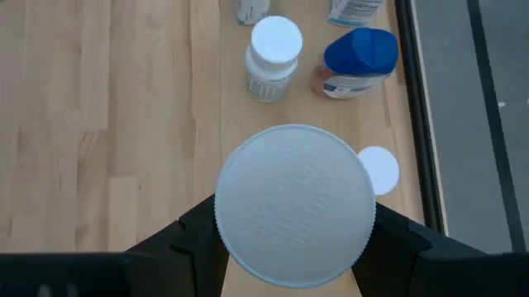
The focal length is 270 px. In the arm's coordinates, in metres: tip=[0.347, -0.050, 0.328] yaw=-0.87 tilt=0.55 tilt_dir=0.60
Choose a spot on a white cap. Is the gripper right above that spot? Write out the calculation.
White cap: at (294, 198)
Going straight down, the gripper lands at: (287, 195)
Gap right in the image ≈ -0.003 m
Gap up in the image ≈ -0.001 m
Image right, in the arm's axes = (cos(yaw), sin(yaw)) = (cos(-0.87), sin(-0.87)) = (0.645, -0.764)
Image up, in the arm's axes = (-sin(yaw), cos(yaw)) = (0.764, 0.645)
Move = gap right * image right + gap up * image up = -0.003 * (0.645, -0.764) + (-0.001) * (0.764, 0.645) = (-0.003, 0.002) m
New position = tip + move = (0.347, -0.050) + (-0.003, 0.002) = (0.344, -0.048) m
Length of the move = sqrt((-0.003)^2 + 0.002^2) = 0.004 m
Lined up (within 0.02 m)? 0.004 < 0.02, so yes
